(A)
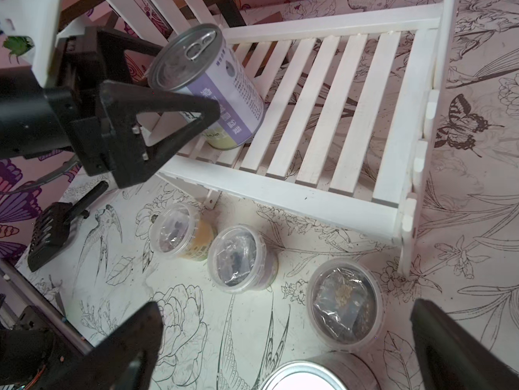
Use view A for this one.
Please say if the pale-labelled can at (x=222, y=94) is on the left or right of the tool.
Left
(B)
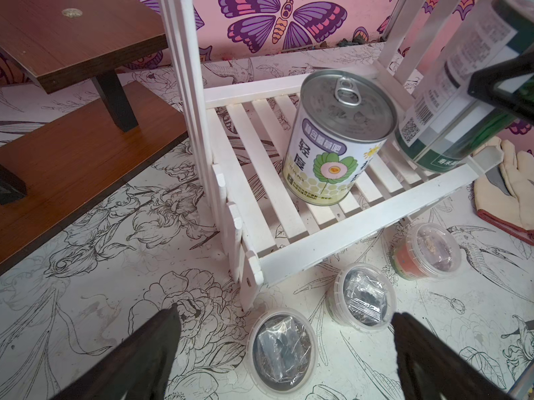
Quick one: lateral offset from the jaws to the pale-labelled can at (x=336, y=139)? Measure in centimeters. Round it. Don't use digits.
Right three centimetres
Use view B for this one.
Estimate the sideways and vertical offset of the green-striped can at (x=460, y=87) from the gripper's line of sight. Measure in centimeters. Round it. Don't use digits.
Right fourteen centimetres, up eight centimetres
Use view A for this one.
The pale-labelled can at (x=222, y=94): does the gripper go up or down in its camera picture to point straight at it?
Up
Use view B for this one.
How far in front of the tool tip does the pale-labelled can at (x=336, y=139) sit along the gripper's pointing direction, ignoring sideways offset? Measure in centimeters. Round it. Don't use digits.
Nine centimetres
